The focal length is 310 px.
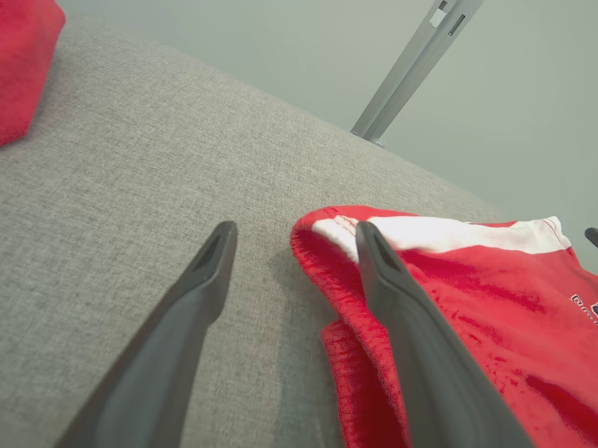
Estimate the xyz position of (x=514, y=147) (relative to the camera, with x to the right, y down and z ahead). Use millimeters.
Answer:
(463, -165, 657)

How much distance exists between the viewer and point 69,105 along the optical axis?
0.150 meters

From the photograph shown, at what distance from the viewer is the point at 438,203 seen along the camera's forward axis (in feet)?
0.897

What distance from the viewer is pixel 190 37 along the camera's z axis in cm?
52.0

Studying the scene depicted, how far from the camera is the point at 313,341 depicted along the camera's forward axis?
12.8cm

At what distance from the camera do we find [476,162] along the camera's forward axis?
2.254 ft

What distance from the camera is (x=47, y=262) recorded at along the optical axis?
101 mm

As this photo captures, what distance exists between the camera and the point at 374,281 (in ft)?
0.285

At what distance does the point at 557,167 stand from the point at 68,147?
0.886m

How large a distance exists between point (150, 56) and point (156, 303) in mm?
200

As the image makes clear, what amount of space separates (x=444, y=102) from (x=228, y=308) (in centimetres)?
63.5

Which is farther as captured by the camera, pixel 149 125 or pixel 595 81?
pixel 595 81

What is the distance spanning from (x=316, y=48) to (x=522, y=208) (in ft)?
2.108

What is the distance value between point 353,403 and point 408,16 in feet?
1.912

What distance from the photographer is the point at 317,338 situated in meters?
0.129

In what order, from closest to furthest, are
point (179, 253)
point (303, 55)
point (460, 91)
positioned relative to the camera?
point (179, 253), point (303, 55), point (460, 91)

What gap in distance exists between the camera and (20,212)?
0.107 metres

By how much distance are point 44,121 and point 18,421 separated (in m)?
0.129

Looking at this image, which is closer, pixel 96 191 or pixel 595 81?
pixel 96 191

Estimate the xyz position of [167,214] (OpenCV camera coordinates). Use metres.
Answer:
(-0.059, -0.004, 0.134)

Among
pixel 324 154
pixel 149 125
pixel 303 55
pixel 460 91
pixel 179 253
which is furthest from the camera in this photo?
pixel 460 91

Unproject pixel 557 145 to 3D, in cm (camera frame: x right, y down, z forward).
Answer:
(55.1, -16.8, 64.6)

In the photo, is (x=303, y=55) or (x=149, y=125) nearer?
(x=149, y=125)
